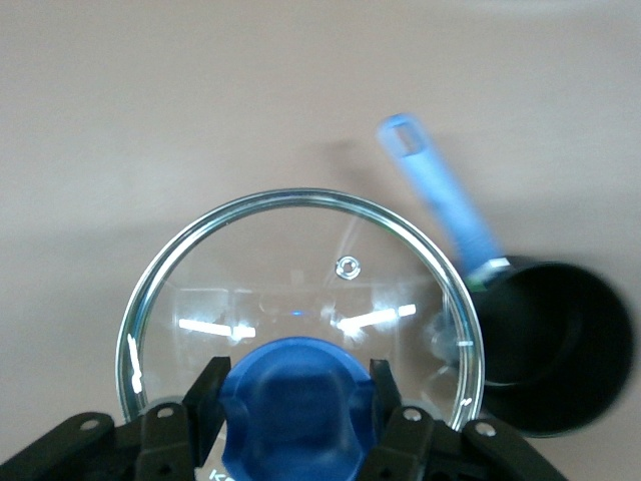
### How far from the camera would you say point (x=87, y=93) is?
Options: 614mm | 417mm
417mm

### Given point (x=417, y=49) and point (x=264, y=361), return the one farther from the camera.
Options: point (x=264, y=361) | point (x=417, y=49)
point (x=417, y=49)

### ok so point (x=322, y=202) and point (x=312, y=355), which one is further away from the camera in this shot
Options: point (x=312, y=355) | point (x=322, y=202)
point (x=322, y=202)

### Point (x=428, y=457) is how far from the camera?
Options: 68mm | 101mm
101mm

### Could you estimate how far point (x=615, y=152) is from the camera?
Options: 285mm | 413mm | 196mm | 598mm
413mm

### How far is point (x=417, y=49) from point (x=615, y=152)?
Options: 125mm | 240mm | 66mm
240mm

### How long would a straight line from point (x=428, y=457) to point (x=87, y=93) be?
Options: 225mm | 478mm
478mm

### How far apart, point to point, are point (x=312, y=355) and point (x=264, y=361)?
17mm

